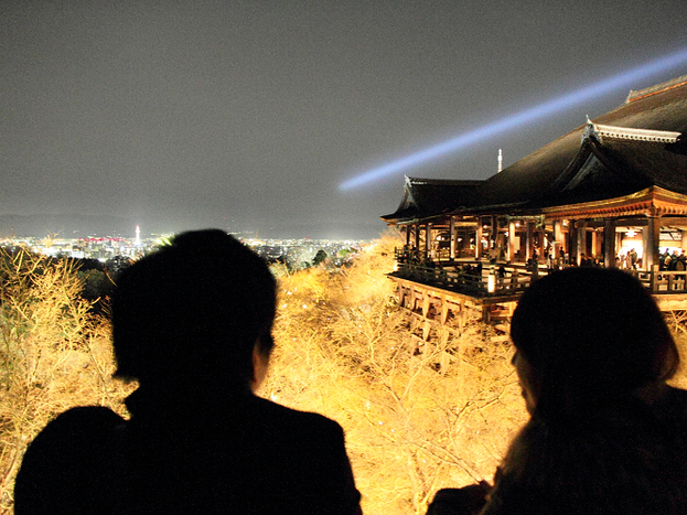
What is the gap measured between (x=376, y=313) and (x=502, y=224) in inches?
356

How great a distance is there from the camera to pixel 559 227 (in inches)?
501

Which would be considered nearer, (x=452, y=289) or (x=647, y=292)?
(x=647, y=292)

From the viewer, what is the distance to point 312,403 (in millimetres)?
12333

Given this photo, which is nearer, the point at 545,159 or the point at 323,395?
the point at 323,395

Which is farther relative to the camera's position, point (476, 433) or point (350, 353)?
point (350, 353)

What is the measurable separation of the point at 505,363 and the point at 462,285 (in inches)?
101

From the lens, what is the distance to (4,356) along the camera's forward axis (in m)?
9.19

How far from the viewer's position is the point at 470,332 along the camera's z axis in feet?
34.7

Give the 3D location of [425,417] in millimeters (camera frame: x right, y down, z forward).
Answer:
(2561, 4994, 11251)

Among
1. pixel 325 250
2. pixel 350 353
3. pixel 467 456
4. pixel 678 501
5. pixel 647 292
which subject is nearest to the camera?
pixel 678 501

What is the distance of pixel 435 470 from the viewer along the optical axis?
999cm

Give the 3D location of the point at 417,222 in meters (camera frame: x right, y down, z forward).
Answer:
(3.76, -1.77, 18.25)

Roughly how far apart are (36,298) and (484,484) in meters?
12.8

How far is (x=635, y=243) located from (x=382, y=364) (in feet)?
40.0

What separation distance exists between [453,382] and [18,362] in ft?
37.9

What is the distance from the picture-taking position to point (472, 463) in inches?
354

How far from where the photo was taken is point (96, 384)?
31.9ft

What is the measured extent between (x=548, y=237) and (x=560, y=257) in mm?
7513

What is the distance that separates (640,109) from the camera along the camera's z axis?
1863cm

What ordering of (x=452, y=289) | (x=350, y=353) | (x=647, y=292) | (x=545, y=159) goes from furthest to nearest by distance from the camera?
1. (x=545, y=159)
2. (x=350, y=353)
3. (x=452, y=289)
4. (x=647, y=292)

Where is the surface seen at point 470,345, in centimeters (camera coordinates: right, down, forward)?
(377, 262, 1062)

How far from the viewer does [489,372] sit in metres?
10.4
